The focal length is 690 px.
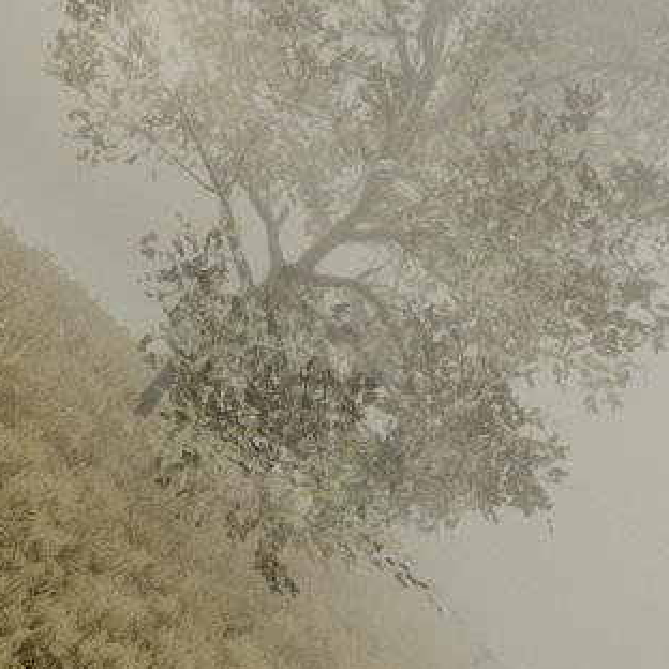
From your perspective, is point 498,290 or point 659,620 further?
point 659,620

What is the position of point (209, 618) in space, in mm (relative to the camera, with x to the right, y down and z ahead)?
(-1451, 3272, 7398)

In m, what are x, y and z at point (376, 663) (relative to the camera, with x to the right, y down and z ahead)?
(0.73, 6.02, 11.95)

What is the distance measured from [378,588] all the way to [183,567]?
12933 mm

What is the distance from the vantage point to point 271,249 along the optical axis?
12.8 meters

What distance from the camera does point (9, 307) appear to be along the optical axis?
1046 cm

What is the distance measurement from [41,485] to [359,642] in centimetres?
900

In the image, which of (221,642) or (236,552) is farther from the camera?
(236,552)

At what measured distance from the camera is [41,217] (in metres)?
33.6

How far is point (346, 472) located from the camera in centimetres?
757

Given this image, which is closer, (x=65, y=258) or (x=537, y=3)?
(x=537, y=3)

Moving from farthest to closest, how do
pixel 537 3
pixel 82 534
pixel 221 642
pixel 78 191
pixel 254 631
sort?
pixel 78 191 → pixel 537 3 → pixel 254 631 → pixel 221 642 → pixel 82 534

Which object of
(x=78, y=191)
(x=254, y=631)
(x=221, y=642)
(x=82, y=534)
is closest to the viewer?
(x=82, y=534)

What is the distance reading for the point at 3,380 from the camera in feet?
25.9

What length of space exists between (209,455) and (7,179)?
3264 cm

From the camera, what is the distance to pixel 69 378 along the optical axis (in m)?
10.8

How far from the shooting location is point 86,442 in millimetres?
9405

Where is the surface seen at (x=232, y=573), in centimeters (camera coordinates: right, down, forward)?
(-151, 353, 957)

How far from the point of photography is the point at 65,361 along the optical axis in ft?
37.5

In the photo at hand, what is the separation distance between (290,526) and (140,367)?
1051cm

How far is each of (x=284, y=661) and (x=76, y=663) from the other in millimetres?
4471
